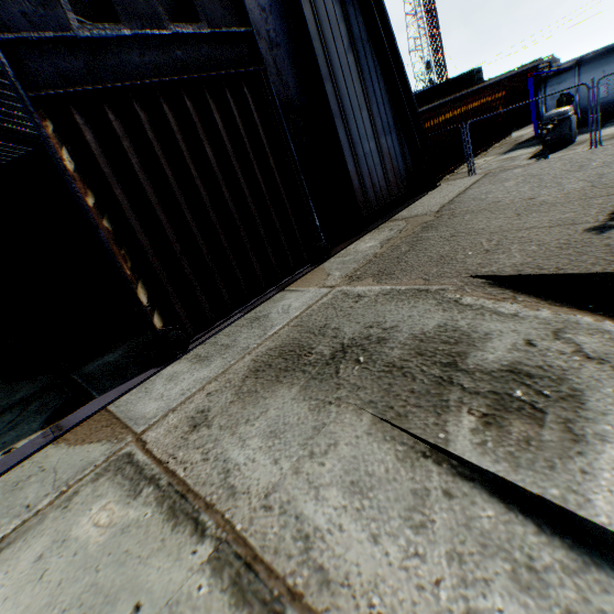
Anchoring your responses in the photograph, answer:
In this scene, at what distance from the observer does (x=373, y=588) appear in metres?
2.35

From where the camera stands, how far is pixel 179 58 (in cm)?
621

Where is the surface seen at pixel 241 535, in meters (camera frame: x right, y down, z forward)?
(-0.50, 1.73, 2.69)

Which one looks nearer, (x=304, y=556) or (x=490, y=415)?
(x=304, y=556)

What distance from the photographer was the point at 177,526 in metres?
2.94

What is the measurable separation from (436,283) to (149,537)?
4744 millimetres

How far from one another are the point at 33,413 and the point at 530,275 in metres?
8.34

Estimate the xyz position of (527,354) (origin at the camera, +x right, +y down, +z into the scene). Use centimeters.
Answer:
(235, 51, 377)

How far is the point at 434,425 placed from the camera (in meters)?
3.23

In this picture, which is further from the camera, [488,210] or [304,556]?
[488,210]

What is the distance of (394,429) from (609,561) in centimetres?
160

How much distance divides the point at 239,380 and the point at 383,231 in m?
6.31

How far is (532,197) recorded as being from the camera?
7.74 metres

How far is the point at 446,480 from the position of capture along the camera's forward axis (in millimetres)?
2878

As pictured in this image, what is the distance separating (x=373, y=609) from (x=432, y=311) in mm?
3329

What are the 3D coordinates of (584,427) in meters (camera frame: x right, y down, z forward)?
(2.32, 1.00, 2.97)

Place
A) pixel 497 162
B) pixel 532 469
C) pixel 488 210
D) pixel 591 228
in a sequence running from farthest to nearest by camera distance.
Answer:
pixel 497 162 > pixel 488 210 > pixel 591 228 > pixel 532 469

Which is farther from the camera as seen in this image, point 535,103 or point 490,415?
point 535,103

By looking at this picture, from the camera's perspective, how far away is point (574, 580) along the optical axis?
2279mm

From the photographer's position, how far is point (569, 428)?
2.98m

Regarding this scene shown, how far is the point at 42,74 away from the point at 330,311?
539 centimetres

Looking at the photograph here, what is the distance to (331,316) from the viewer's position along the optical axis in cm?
567

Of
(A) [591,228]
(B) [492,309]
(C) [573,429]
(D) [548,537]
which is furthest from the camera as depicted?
(A) [591,228]
